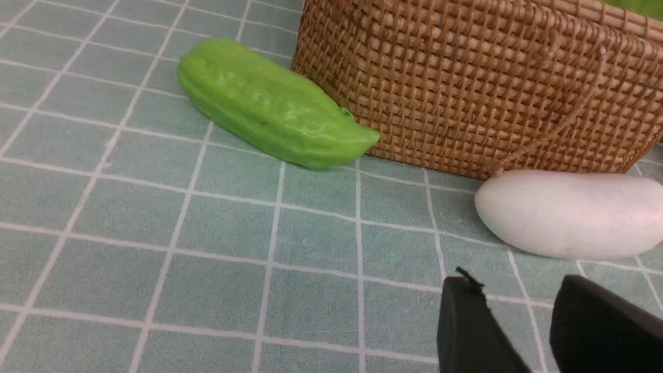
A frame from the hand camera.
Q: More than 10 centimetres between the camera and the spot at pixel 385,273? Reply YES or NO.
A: YES.
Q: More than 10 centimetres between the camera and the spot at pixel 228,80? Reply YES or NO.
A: YES.
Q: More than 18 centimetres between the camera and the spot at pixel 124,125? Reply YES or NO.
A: YES.
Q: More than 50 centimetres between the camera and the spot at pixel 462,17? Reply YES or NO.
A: NO.
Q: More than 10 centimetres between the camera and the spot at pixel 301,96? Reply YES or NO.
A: YES.
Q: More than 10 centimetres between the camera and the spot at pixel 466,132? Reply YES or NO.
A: YES.
